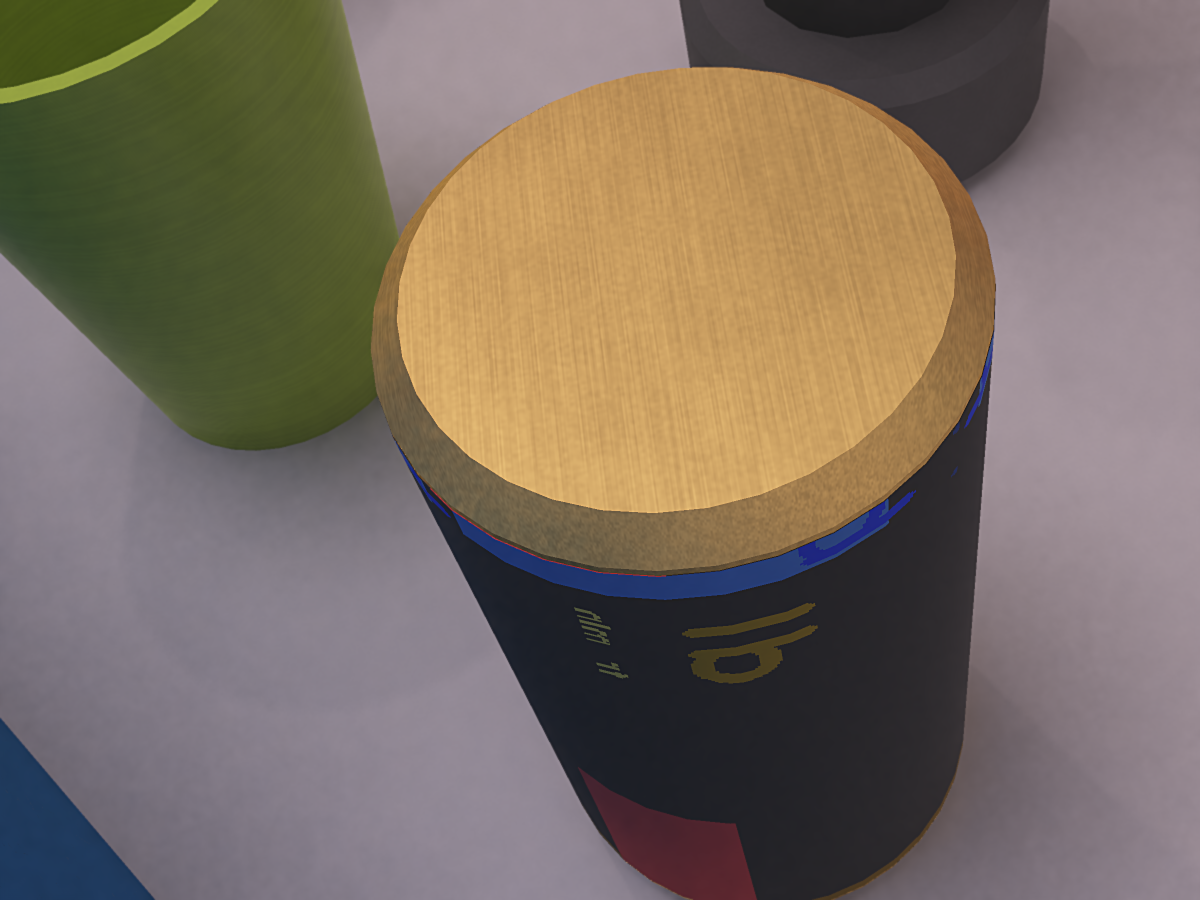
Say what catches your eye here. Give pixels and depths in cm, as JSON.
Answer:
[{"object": "can", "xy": [711, 460], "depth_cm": 14.8}]

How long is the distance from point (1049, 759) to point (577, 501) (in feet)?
0.44

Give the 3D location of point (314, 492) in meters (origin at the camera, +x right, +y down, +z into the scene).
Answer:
(-0.055, 0.008, 0.303)

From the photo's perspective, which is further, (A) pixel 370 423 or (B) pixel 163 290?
(A) pixel 370 423

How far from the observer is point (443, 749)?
0.886 ft

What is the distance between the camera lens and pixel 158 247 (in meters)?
0.25

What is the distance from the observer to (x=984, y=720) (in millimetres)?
257

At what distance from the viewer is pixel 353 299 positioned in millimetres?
287

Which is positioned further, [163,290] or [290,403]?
[290,403]

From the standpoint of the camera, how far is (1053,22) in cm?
33.7

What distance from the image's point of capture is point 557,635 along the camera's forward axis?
168mm

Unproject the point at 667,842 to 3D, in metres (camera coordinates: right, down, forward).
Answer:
(0.010, 0.056, 0.221)

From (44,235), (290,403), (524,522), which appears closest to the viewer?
(524,522)

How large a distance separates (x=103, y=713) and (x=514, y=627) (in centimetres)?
13.8

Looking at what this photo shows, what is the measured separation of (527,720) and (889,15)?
14.6 centimetres

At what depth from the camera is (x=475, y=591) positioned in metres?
0.18

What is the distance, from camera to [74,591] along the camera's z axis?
0.986 ft

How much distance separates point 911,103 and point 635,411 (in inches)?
6.28
